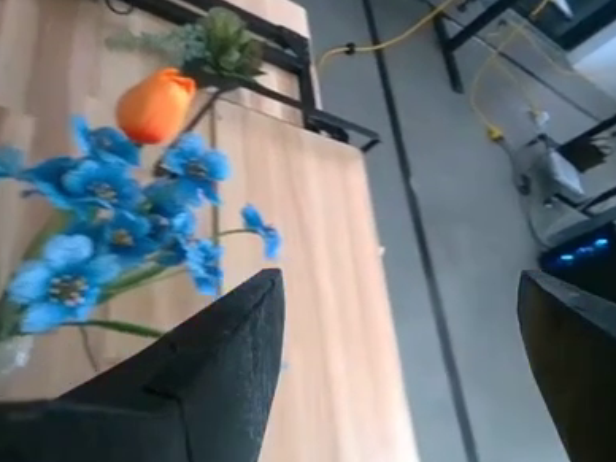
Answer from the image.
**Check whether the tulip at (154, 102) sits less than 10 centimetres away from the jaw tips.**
no

